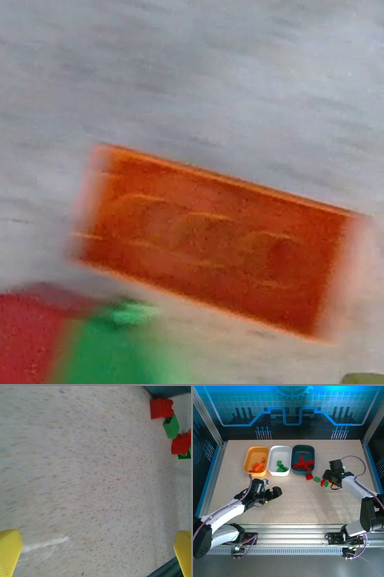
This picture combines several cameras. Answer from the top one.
- How wide is the orange brick at (218, 239), for grasping purposes in inches? Use a full sentence.
- For the orange brick at (218, 239), the width is 1.2 inches.
- What's the physical length of the orange brick at (218, 239) in inches? Use a full sentence.
- In the real world, the longest dimension of the orange brick at (218, 239) is about 2.5 inches.
- Estimate depth: the orange brick at (218, 239). Report lengths in inches. Use a full sentence.
- From the viewpoint of this photo, the orange brick at (218, 239) is 6.1 inches away.
